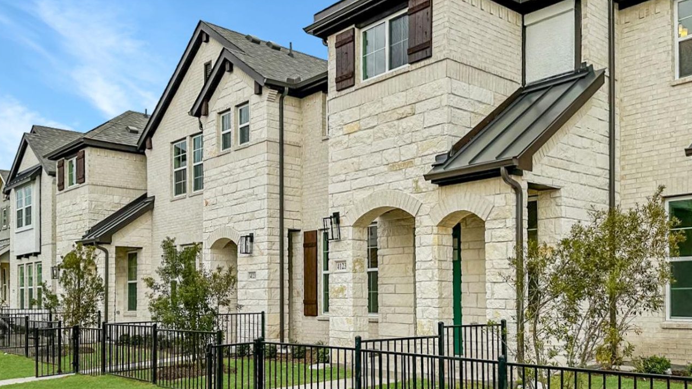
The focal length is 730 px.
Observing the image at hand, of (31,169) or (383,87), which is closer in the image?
(383,87)

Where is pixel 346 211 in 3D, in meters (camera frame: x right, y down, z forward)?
(0.01, 0.34, 14.64)

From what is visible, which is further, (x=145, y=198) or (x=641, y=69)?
(x=145, y=198)

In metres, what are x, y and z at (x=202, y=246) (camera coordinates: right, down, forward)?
(-3.97, 1.44, 20.12)

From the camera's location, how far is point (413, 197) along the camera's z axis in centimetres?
1319

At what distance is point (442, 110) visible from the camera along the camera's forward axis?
509 inches

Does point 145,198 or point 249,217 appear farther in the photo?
point 145,198

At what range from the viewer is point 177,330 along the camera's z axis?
40.6 feet

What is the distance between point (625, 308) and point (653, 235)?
4502mm

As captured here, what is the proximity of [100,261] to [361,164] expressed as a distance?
1250 cm

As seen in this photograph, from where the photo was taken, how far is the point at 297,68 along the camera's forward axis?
20554mm

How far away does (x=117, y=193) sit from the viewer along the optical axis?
24845 mm

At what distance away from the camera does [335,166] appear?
15034mm

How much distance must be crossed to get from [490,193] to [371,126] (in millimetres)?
3332

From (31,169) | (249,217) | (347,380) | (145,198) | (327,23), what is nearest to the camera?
(347,380)

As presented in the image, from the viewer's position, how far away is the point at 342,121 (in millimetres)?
14995

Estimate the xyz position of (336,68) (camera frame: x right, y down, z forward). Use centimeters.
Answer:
(-21, -265, 1532)

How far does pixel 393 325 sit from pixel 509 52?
5899mm

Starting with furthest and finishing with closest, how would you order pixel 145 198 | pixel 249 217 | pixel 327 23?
1. pixel 145 198
2. pixel 249 217
3. pixel 327 23

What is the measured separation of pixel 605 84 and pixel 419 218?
163 inches

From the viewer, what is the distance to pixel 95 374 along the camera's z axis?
48.5ft

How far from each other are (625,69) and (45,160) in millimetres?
22103

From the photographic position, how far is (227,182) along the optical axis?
19.1 m
